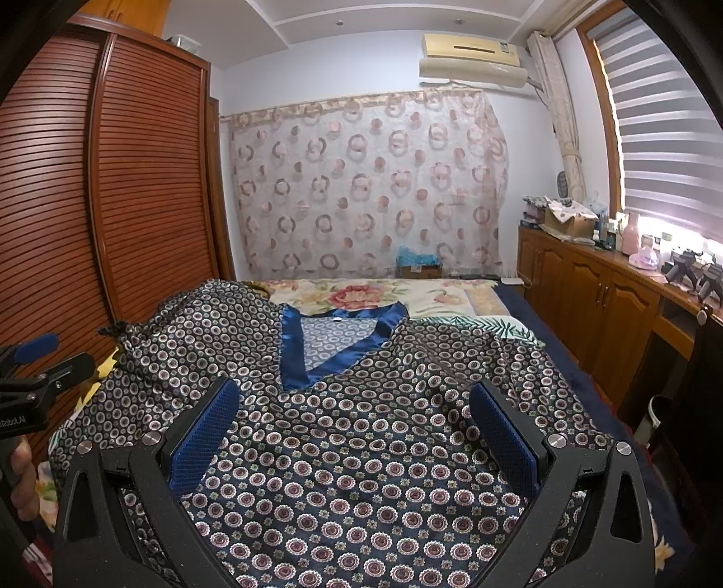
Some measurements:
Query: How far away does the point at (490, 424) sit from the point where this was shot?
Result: The point at (490, 424) sits about 8.5 cm away.
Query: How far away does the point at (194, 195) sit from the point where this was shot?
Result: The point at (194, 195) sits about 116.1 cm away.
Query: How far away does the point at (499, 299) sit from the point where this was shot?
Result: The point at (499, 299) sits about 122.0 cm away.
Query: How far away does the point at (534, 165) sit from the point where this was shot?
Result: The point at (534, 165) sits about 176.0 cm away.
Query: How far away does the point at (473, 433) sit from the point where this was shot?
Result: The point at (473, 433) sits about 21.5 cm away.
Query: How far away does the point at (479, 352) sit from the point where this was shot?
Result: The point at (479, 352) sits about 35.0 cm away.
